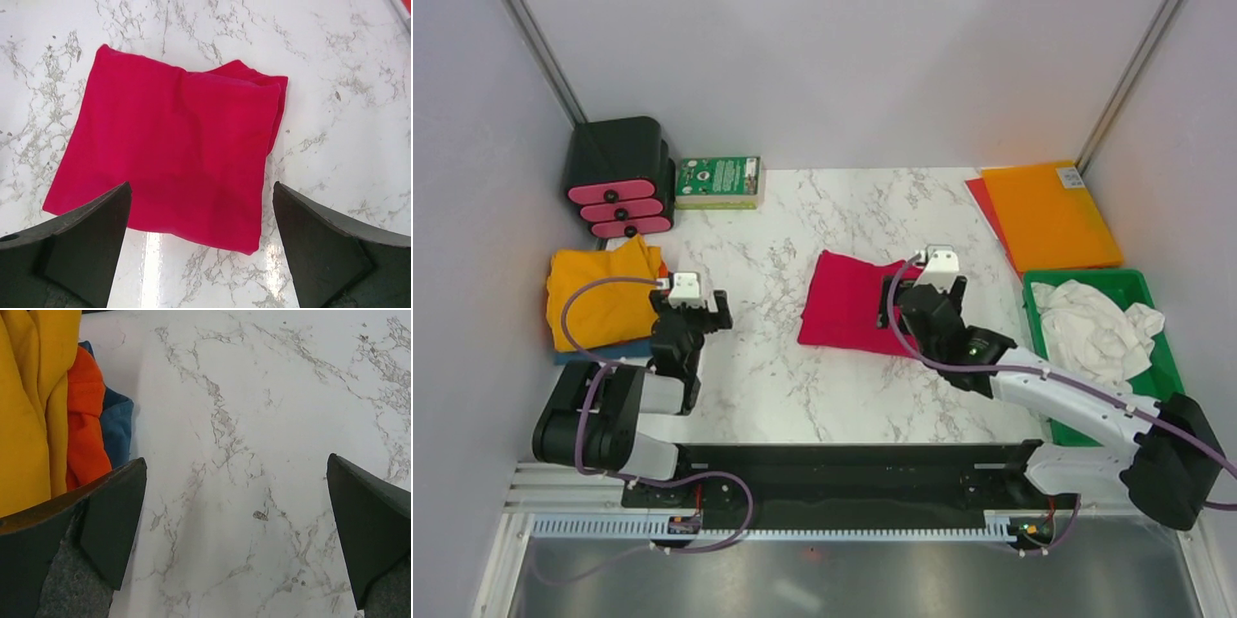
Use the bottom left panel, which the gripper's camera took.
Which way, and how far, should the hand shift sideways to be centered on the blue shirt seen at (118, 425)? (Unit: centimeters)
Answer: Should be 9 centimeters left.
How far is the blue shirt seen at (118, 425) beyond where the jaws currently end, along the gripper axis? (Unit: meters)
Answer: About 0.07 meters, forward only.
